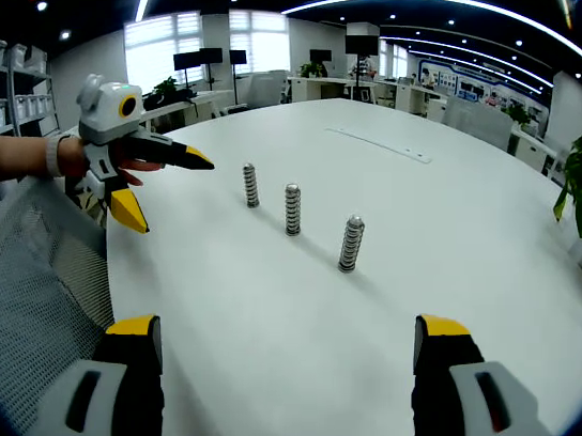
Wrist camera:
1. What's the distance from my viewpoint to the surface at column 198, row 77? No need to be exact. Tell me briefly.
Close to 357 cm.
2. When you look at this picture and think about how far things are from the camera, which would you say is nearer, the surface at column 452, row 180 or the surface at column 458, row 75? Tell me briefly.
The surface at column 452, row 180 sits closer.
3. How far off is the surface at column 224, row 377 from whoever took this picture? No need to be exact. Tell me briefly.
Estimated at 13 cm.
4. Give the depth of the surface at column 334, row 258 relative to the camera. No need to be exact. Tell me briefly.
Somewhere near 22 cm.
